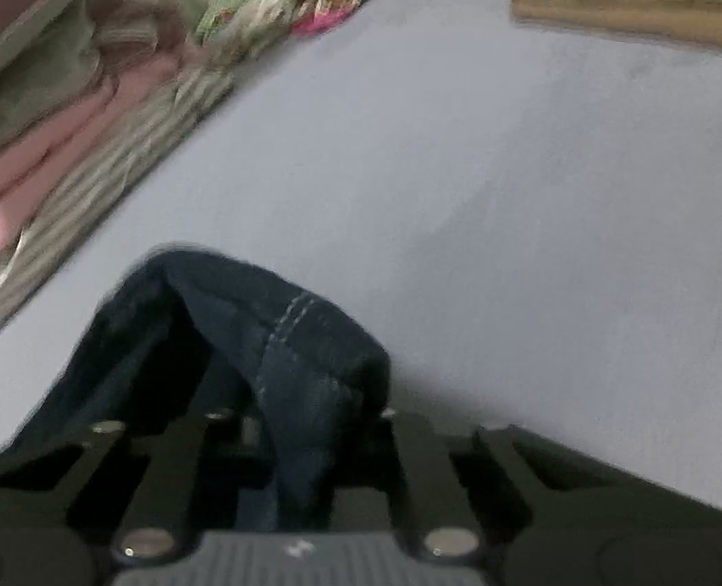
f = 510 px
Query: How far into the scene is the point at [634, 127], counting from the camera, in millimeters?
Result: 240 millimeters or so.
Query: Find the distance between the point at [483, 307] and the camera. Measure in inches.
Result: I'd estimate 9.0 inches.
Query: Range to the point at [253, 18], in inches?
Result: I'd estimate 31.7 inches.
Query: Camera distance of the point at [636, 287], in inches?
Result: The point at [636, 287] sits about 7.4 inches away.
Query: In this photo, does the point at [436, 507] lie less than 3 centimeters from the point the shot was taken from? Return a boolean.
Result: False
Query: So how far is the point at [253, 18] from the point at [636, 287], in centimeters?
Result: Approximately 84.0 centimeters.
